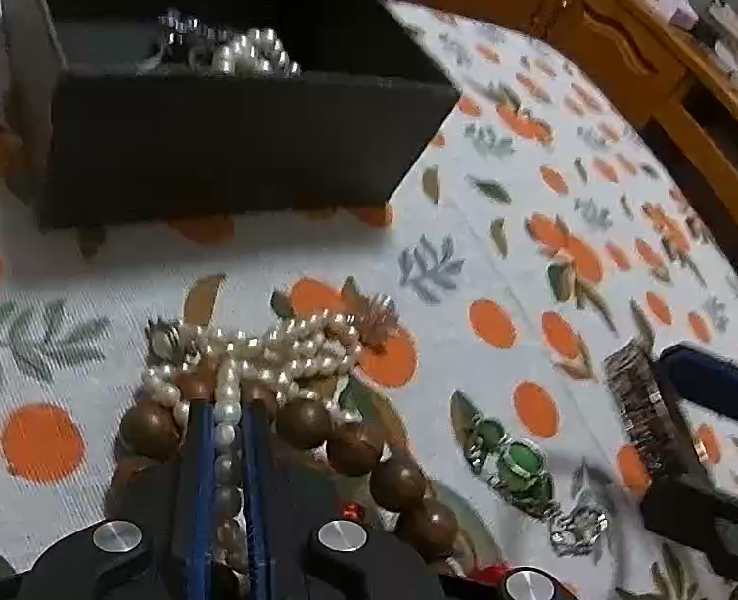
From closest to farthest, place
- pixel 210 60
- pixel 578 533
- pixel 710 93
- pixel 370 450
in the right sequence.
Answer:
pixel 370 450
pixel 578 533
pixel 210 60
pixel 710 93

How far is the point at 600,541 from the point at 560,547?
0.021 meters

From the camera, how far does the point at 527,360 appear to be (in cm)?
21.6

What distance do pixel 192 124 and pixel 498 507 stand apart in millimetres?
140

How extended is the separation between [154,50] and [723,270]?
0.389 metres

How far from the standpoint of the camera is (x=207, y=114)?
142 mm

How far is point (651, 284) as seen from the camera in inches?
11.98

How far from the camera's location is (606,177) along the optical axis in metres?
0.355

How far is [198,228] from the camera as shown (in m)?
0.178

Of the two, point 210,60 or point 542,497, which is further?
point 210,60

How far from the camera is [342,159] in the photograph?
0.187 meters

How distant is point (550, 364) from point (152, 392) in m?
0.149

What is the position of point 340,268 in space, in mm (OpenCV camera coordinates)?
(-9, -10, 197)

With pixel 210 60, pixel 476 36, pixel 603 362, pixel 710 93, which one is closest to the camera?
pixel 210 60

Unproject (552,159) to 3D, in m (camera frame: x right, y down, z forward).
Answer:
(0.107, -0.077, 0.327)

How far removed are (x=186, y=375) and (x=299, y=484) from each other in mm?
59

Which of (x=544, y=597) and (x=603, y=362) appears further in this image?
(x=603, y=362)

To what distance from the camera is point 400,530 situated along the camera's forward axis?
13.9 centimetres

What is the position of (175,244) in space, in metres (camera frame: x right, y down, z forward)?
(-0.057, -0.016, 0.170)

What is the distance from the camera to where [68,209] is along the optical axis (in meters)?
0.147

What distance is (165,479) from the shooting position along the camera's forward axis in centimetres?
9.2

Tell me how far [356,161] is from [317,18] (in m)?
0.084

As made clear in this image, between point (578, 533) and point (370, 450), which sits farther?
point (578, 533)
